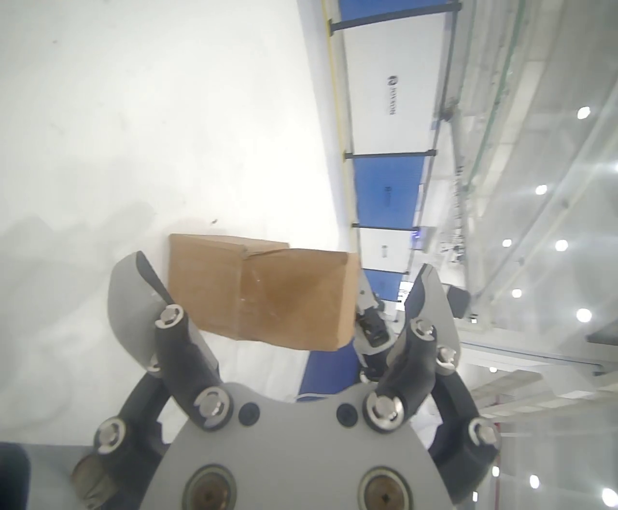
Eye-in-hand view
**Question:** Which sits in front relative to the camera, the spot at pixel (70, 114) or the spot at pixel (328, 387)?
**Answer:** The spot at pixel (70, 114).

**Question:** The spot at pixel (252, 297) closer than the spot at pixel (495, 304)?
**Answer:** Yes.

**Question:** In terms of depth, which comes first from the camera: the spot at pixel (552, 233) or the spot at pixel (532, 380)?
**Answer:** The spot at pixel (552, 233).

**Question:** Work out how far the spot at pixel (261, 284) is from the camera's viewpoint.
**Answer:** 0.171 meters.

**Question:** What's the spatial distance between the spot at pixel (252, 297) and the spot at pixel (70, 114)?
**Answer:** 0.161 meters.

